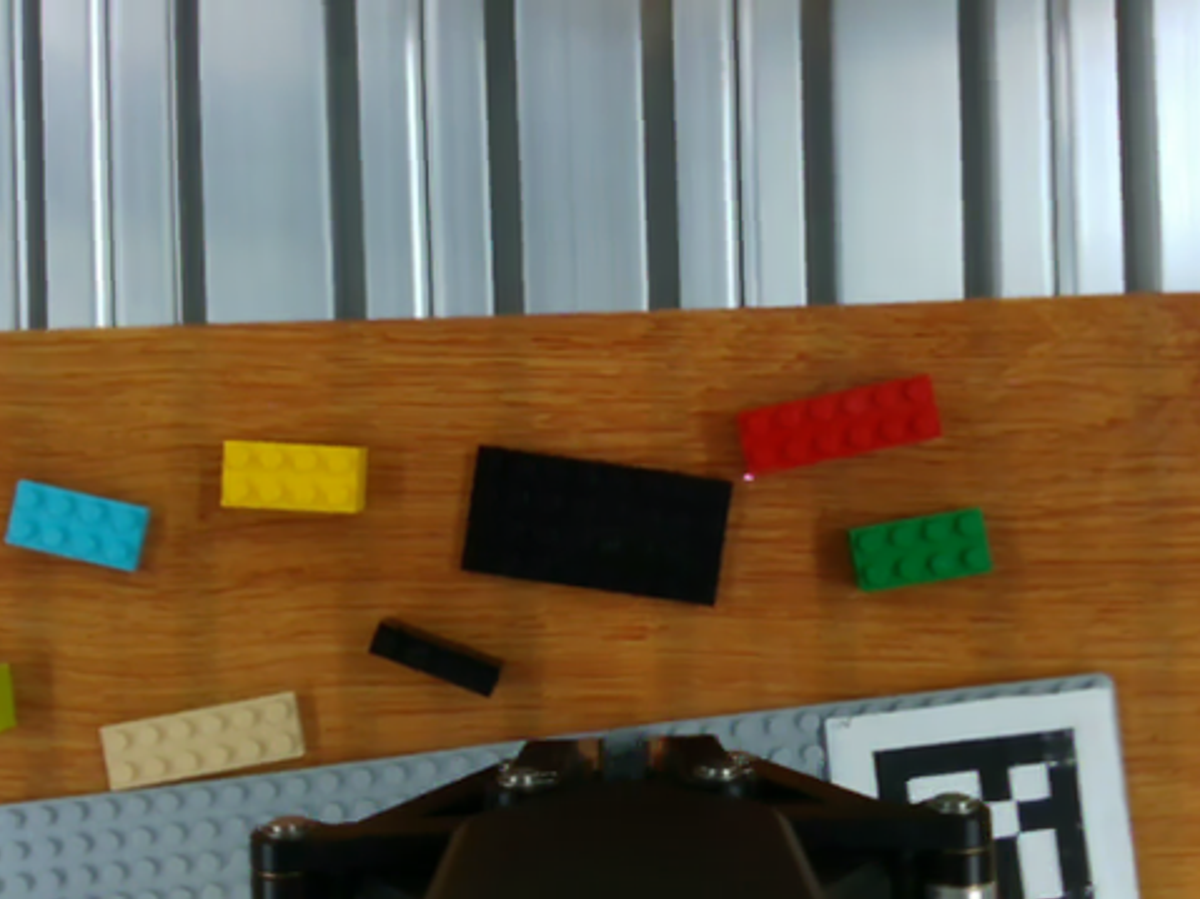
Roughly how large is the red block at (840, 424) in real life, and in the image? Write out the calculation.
Real size ≈ 4.7 cm
Edges: (743, 445), (932, 405)
Size in pixels = √((932 − 743)² + (445 − 405)²) = 193 px
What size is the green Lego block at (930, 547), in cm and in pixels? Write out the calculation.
Real size ≈ 3.2 cm
Edges: (855, 560), (986, 539)
Size in pixels = √((986 − 855)² + (560 − 539)²) = 133 px
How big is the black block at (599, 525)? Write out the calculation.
Real size ≈ 6.3 cm
Edges: (472, 507), (722, 543)
Size in pixels = √((722 − 472)² + (543 − 507)²) = 253 px
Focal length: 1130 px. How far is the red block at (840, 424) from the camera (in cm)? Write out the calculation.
Distance from the camera = focal length × real size ÷ size in pixels = 1130 × 4.7 ÷ 193 = 27.5 cm
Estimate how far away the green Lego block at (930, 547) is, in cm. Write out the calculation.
Distance from the camera = focal length × real size ÷ size in pixels = 1130 × 3.2 ÷ 133 = 27.2 cm
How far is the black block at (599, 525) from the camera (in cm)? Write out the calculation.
Distance from the camera = focal length × real size ÷ size in pixels = 1130 × 6.3 ÷ 253 = 28.1 cm
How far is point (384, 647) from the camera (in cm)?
27.6
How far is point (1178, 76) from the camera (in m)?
0.29
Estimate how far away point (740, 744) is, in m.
0.28
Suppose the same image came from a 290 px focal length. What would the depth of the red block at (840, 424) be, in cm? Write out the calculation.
Distance from the camera = focal length × real size ÷ size in pixels = 290 × 4.7 ÷ 193 = 7.1 cm
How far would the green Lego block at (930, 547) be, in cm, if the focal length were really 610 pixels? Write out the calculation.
Distance from the camera = focal length × real size ÷ size in pixels = 610 × 3.2 ÷ 133 = 14.7 cm
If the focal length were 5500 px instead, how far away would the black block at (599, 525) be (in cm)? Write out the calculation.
Distance from the camera = focal length × real size ÷ size in pixels = 5500 × 6.3 ÷ 253 = 137.0 cm
